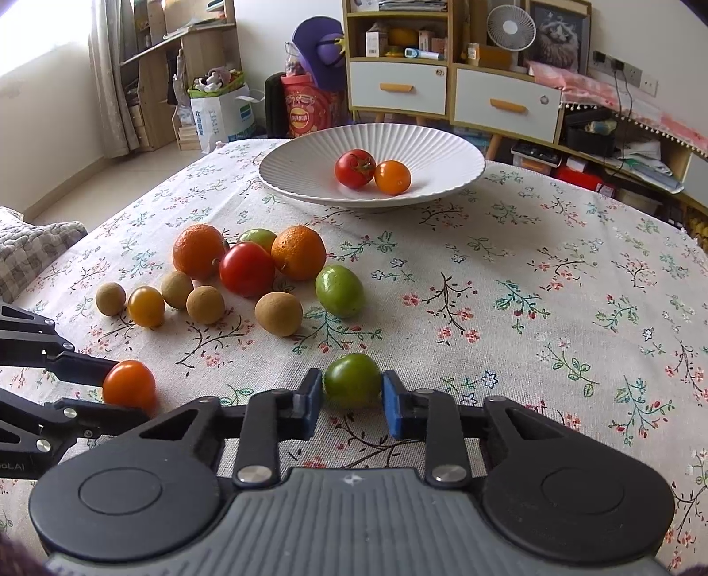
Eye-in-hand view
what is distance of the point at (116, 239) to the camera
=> approximately 296 mm
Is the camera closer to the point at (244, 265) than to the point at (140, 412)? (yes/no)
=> no
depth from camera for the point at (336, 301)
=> approximately 181 mm
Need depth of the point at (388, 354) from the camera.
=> approximately 175 mm
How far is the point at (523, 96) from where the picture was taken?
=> approximately 790 mm
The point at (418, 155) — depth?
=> approximately 317 mm
